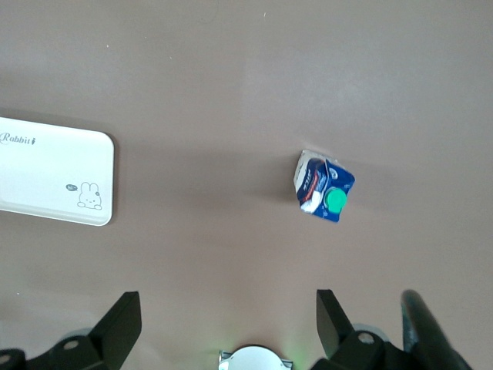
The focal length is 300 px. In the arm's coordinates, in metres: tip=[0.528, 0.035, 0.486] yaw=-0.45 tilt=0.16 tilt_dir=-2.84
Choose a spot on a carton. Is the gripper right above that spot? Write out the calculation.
Carton: at (323, 186)
Where the gripper would land: (266, 163)
Gap right in the picture ~ 0.093 m
Gap up in the picture ~ -0.003 m
Picture right, in the arm's axes = (cos(yaw), sin(yaw)) = (cos(-0.45), sin(-0.45)) = (0.900, -0.435)
Picture up, in the arm's axes = (-sin(yaw), cos(yaw)) = (0.435, 0.900)
Move = gap right * picture right + gap up * picture up = 0.093 * (0.900, -0.435) + (-0.003) * (0.435, 0.900) = (0.082, -0.043) m
Target = tip + move = (0.528, 0.035) + (0.082, -0.043) = (0.610, -0.008) m
Length of the move = sqrt(0.082**2 + (-0.043)**2) = 0.093 m
Lined up (within 0.02 m)? 0.093 >= 0.02, so no
